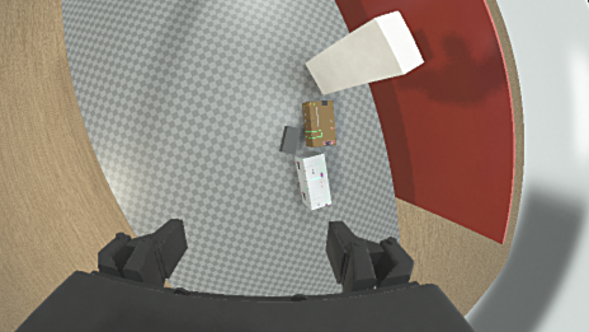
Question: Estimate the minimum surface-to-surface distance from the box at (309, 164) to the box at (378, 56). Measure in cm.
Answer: 11.1 cm

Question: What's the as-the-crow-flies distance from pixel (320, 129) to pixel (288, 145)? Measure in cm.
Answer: 6.3 cm

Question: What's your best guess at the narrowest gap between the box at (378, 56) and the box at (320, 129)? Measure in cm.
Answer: 1.4 cm

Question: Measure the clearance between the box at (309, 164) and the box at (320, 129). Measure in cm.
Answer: 1.1 cm

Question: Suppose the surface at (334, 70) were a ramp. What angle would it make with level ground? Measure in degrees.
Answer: 90°

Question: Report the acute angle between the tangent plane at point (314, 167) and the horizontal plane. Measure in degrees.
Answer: 0°

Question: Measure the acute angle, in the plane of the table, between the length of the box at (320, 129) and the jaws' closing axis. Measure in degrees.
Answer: 84°

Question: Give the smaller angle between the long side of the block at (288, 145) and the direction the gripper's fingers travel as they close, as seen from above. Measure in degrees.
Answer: 77°

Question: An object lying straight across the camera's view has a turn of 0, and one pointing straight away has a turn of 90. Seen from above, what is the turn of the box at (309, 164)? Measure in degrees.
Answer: 79°

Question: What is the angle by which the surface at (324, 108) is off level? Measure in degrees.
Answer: 0°

